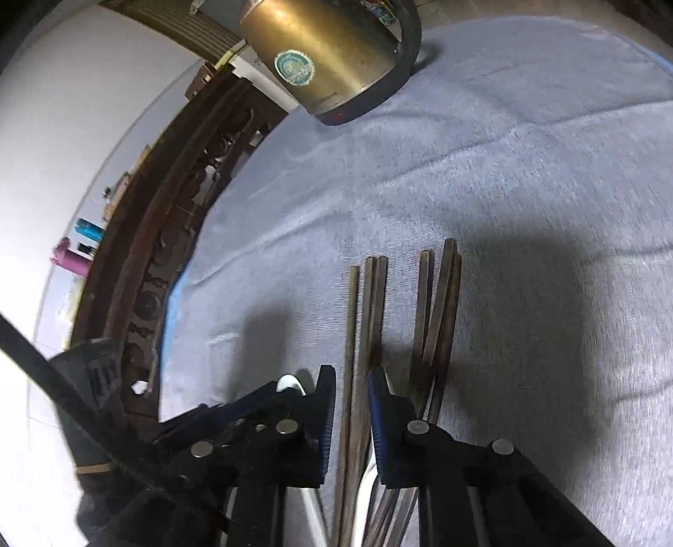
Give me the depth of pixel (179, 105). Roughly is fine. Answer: Roughly 147 cm.
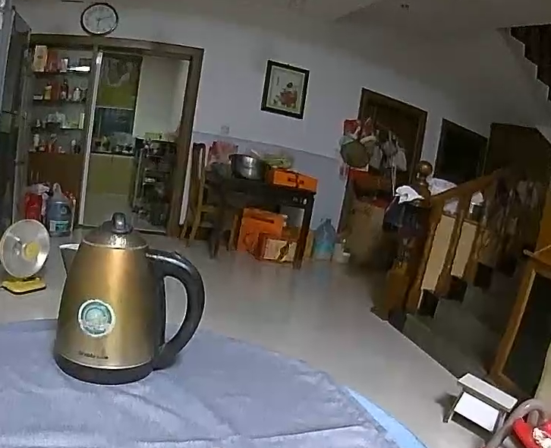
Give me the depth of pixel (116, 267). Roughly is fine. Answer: Roughly 60 cm.
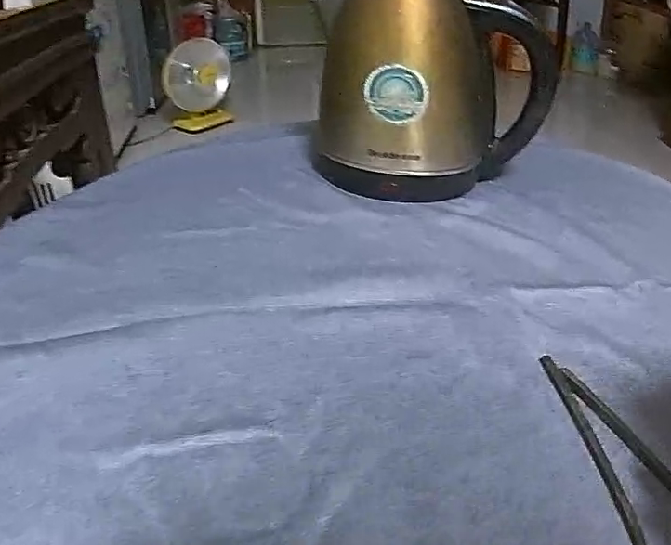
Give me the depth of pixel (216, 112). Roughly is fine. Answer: Roughly 263 cm.
